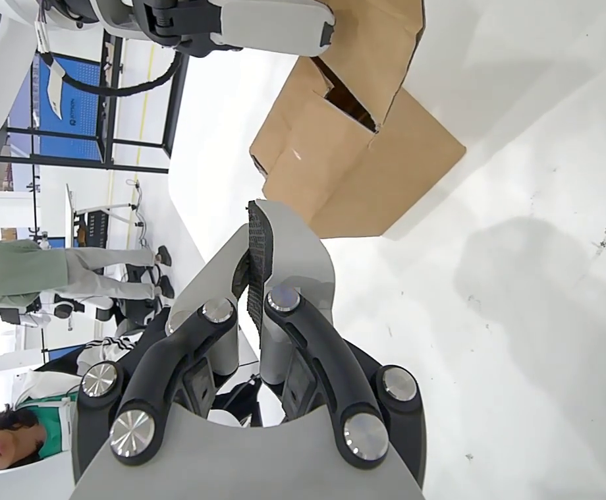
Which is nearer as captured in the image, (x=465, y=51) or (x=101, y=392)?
(x=101, y=392)

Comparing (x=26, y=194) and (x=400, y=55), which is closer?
(x=400, y=55)

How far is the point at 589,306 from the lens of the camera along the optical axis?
0.512 ft

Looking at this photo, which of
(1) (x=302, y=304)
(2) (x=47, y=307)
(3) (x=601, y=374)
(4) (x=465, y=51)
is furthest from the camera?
(2) (x=47, y=307)

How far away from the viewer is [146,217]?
307.2cm

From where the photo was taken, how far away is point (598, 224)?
0.150 m

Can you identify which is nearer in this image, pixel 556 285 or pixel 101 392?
pixel 101 392

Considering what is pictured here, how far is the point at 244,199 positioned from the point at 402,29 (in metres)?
0.308

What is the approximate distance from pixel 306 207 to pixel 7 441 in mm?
1334

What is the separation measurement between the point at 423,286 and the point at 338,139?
11.6 cm

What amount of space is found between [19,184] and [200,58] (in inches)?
182.75

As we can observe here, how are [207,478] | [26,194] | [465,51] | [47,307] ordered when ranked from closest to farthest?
[207,478]
[465,51]
[47,307]
[26,194]

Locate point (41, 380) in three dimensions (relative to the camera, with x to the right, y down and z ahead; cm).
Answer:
(-97.4, 49.3, 110.6)

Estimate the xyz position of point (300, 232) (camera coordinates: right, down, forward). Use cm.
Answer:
(-0.2, -0.5, 10.4)

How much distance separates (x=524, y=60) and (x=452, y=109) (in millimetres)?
42

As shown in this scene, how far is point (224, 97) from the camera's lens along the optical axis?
42.5cm

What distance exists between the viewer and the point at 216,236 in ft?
1.515

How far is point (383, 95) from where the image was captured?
5.25 inches

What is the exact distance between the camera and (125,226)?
10.765 feet

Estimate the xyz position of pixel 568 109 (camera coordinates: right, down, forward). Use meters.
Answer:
(0.127, -0.066, 0.152)

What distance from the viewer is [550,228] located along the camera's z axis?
6.47 inches

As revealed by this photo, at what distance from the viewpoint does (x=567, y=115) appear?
153 millimetres
